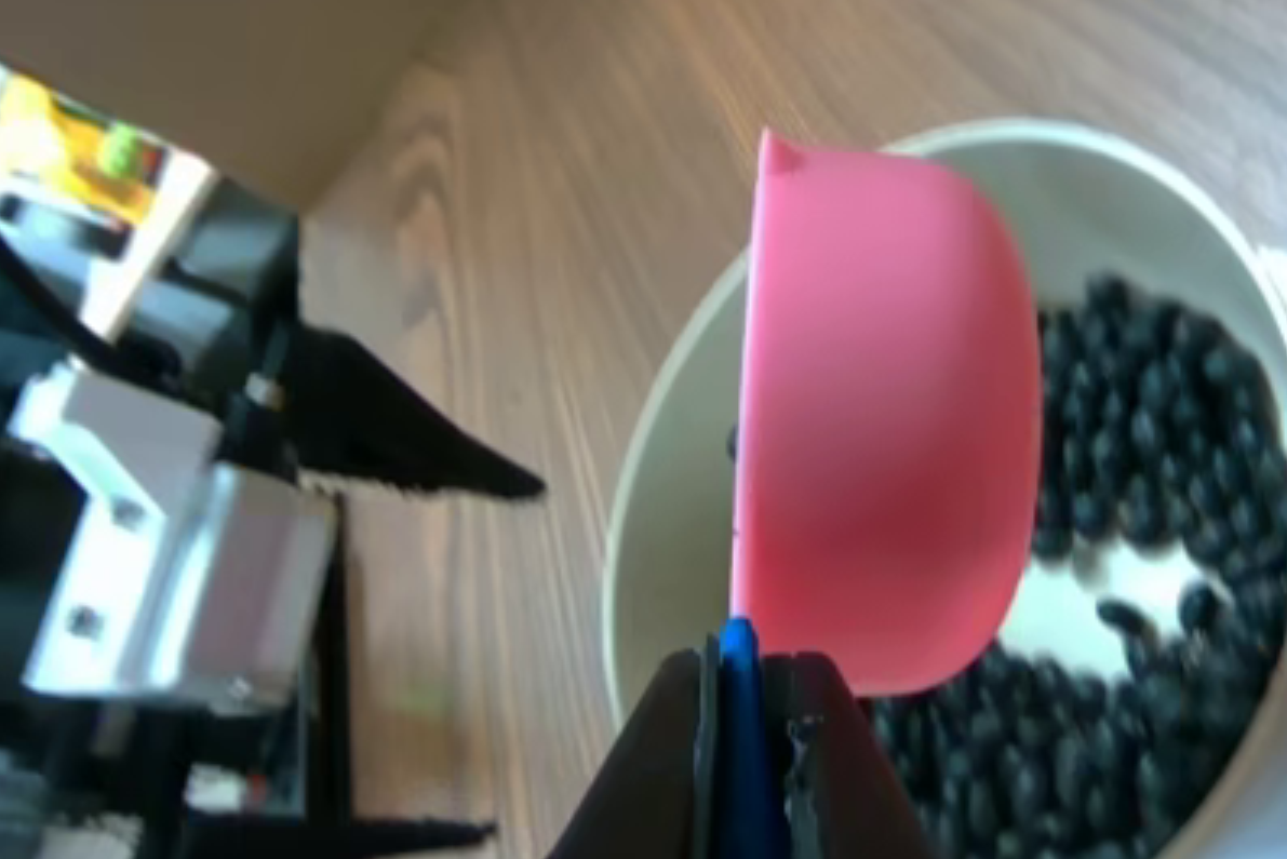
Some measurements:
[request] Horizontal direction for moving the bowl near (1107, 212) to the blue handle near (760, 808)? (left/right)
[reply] left
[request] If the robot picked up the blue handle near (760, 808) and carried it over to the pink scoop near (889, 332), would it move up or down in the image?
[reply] up
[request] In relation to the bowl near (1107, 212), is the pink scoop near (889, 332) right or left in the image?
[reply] left
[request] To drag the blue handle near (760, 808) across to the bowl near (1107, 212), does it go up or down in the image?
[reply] up
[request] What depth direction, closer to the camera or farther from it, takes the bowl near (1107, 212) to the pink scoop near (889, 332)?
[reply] closer
